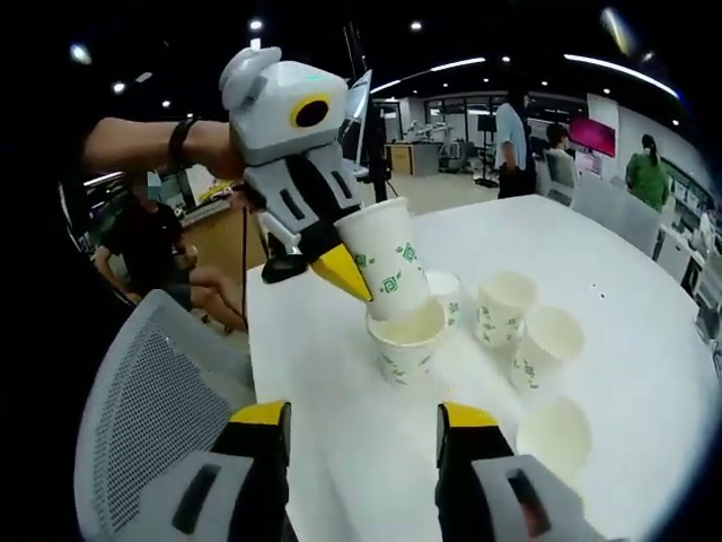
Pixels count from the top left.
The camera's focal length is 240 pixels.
Find a paper cup and give the pixel.
Answer:
[387, 258]
Looking at this photo, would you say the point at [284, 177] is nearer to the camera than the pair close together at [503, 307]?
Answer:
Yes
Where along the depth axis is the point at [524, 431], counting from the camera in inches?
Answer:
6.8 inches
How far does the camera sit from the point at [507, 344] in inches?
Answer:
10.2 inches
